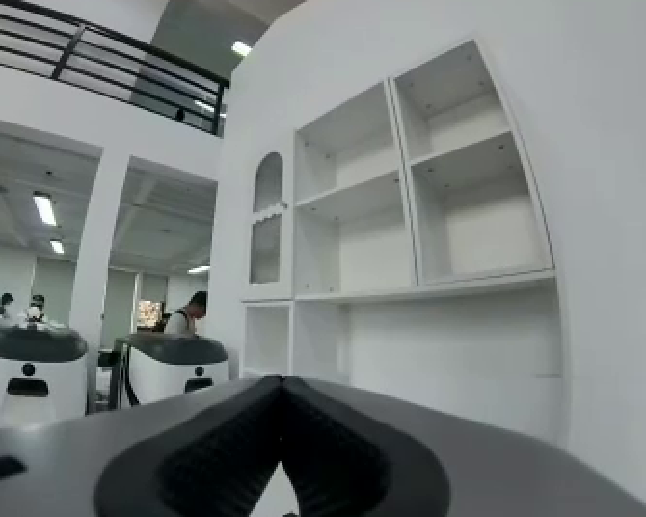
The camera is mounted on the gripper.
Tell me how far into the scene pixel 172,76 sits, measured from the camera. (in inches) About 88.2 inches.
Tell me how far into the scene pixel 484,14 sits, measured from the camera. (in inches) About 32.0 inches.
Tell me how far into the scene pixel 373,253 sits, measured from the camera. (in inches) About 41.1 inches.
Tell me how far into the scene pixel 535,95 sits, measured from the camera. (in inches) About 27.9 inches.
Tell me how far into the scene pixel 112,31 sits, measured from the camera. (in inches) About 71.2 inches.
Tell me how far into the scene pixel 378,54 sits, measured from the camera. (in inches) About 46.2 inches.
